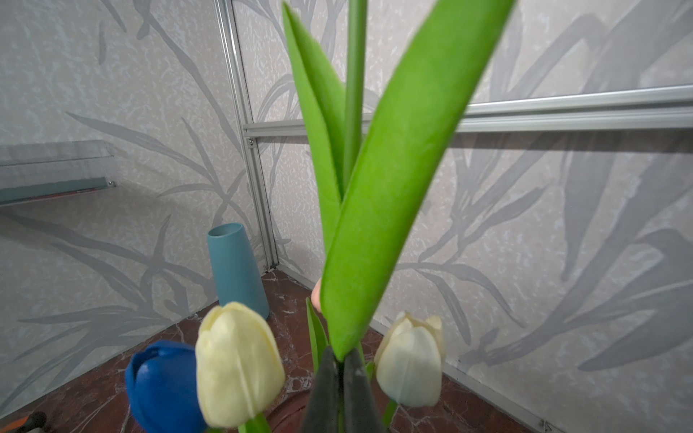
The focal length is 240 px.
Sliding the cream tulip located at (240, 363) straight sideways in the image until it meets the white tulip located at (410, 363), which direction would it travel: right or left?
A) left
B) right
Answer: B) right
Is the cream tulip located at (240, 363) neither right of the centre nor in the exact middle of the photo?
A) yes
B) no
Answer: A) yes
